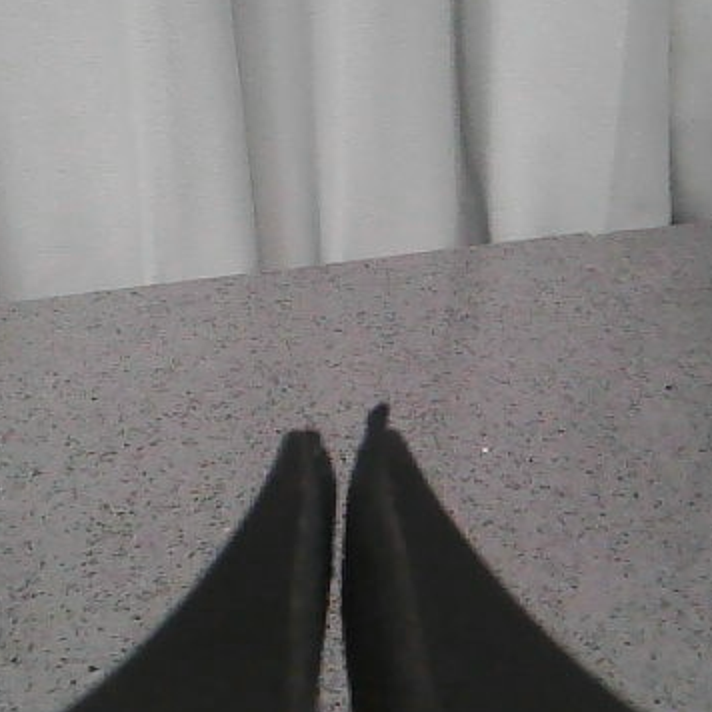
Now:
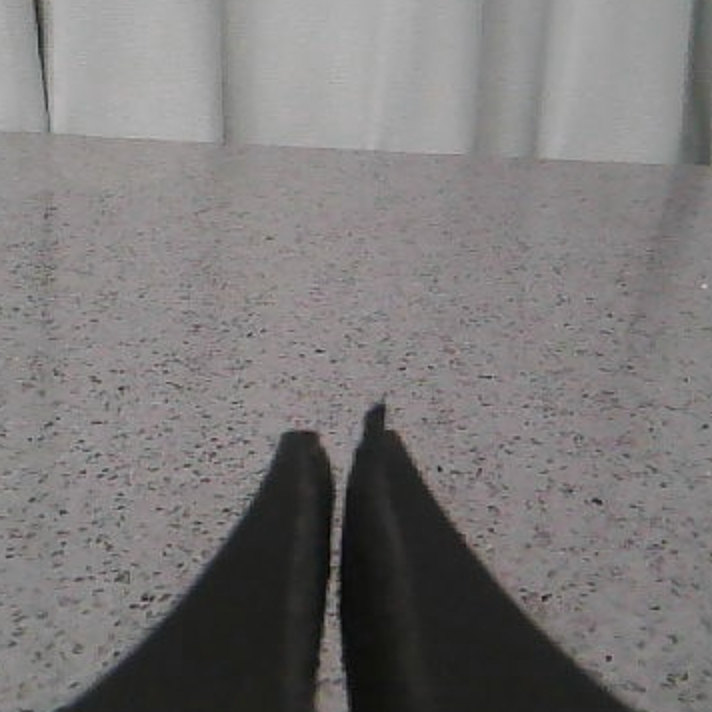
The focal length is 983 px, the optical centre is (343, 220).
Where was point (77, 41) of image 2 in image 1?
out of view
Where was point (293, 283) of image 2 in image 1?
[68, 543]
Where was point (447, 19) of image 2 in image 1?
[207, 147]
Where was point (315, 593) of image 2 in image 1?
on the gripper
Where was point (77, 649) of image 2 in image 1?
out of view
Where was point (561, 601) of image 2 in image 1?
out of view
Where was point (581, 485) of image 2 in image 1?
out of view
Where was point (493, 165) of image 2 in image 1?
[278, 284]
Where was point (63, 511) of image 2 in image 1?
out of view
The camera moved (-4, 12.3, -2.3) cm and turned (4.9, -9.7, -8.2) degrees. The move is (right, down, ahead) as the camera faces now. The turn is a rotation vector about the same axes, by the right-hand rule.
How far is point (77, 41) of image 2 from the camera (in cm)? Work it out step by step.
In image 1: out of view, so can't triangulate
Depth ≈ 58.5 cm
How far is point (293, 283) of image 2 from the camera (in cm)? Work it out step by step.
In image 1: (68, 543)
Lens distortion: small
Corrected for the turn = (68, 543) rotated by (-4.9, 9.7, 8.2) degrees = (187, 594)
Shift in y = 594 − 283 = 311 px
Pixels from centre = 594 − 220 = 374 px
Depth = (focal length × move down − pixels from centre × move ahead) / shift = (983 × 12.3 − 374 × (-2.3)) / 311 = (12090.9 − (-860.2)) / 311 = 12951.1 / 311 = 41.6 cm
